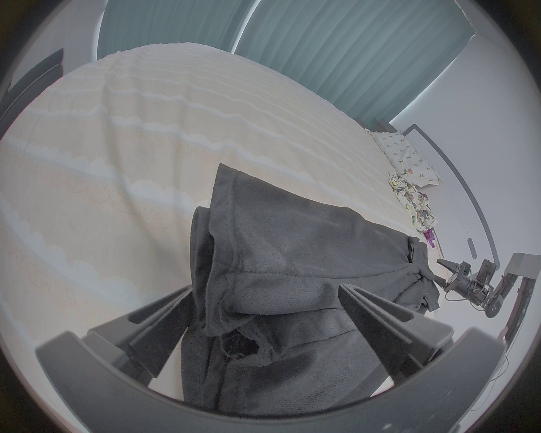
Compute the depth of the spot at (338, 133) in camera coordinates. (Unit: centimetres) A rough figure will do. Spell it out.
forty-four centimetres

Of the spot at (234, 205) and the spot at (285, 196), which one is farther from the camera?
the spot at (285, 196)

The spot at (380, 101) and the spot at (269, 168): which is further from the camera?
the spot at (380, 101)

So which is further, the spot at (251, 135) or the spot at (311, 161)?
the spot at (311, 161)

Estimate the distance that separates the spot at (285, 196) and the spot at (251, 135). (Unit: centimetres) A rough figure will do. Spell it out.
eleven centimetres

